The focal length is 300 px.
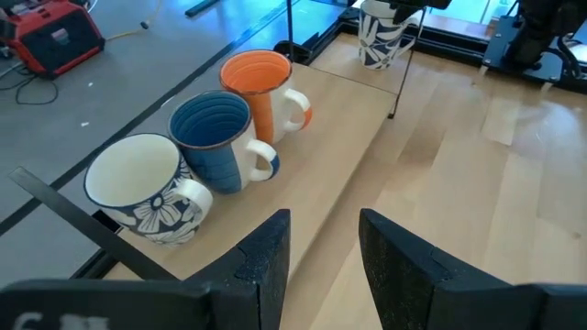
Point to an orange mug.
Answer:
[261,87]

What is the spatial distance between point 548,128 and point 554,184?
0.386 feet

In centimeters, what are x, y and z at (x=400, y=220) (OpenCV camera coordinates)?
(13.6, 6.9, 38.8)

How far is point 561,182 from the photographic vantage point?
41.2 centimetres

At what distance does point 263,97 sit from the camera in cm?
33.1

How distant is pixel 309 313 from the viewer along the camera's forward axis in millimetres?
323

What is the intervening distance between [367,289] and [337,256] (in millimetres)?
50

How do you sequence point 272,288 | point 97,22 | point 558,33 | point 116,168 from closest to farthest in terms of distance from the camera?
point 272,288 → point 116,168 → point 558,33 → point 97,22

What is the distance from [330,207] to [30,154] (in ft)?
6.442

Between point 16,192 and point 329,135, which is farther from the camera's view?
point 16,192

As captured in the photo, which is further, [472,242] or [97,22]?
[97,22]

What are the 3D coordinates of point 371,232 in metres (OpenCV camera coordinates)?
(0.023, 0.020, 0.090)

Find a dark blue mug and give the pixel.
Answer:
[216,137]

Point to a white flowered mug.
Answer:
(147,187)

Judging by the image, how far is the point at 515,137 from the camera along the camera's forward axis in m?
0.466

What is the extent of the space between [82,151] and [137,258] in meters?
1.797

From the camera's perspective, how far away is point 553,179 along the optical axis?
1.367 ft

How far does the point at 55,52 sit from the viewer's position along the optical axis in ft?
6.538

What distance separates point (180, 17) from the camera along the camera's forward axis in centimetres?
252.5

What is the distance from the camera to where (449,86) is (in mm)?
550
